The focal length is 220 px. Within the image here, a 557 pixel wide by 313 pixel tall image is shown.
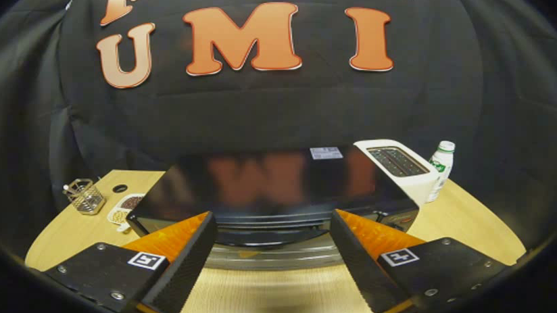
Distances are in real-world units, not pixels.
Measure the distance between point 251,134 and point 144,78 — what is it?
0.480m

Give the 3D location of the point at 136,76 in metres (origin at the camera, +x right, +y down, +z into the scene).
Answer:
(-0.543, -0.340, 0.659)

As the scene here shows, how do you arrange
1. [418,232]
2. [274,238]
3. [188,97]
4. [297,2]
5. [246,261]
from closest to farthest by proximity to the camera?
[274,238]
[246,261]
[418,232]
[297,2]
[188,97]

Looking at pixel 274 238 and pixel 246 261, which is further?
pixel 246 261

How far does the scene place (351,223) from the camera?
13.4cm

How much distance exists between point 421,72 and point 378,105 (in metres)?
0.244

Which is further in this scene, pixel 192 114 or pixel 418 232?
pixel 192 114

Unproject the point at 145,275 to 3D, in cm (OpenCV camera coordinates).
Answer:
(-5.3, 5.8, 6.5)

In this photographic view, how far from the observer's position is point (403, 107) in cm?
71.5

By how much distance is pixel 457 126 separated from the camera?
29.16 inches

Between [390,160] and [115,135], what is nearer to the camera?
[390,160]

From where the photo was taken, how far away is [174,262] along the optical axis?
3.37 inches

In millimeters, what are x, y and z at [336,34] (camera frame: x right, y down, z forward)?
(195, -455, 602)

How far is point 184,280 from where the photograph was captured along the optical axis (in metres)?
0.086

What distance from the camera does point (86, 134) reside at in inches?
29.89

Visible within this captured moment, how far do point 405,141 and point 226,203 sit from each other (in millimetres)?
784

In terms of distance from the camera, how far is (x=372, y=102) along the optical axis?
28.02 inches

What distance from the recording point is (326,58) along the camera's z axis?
0.645 m

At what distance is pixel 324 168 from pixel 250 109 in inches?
18.63

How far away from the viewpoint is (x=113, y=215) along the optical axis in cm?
43.8

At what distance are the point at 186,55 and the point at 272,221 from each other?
2.282 feet

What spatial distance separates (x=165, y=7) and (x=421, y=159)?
37.63 inches

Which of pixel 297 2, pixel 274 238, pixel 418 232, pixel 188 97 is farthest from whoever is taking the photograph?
pixel 188 97
